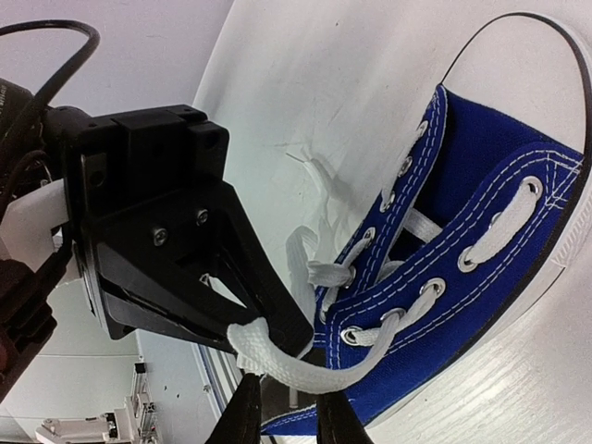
The point at (203, 270) lies at roughly 14.1 cm from the camera.
The camera is separated from the point at (48, 18) by 34.8 cm.
The z-distance from the camera to the point at (486, 425) is 11.6 cm.
Between the point at (541, 239) and the point at (336, 236), the one more in the foreground is the point at (541, 239).
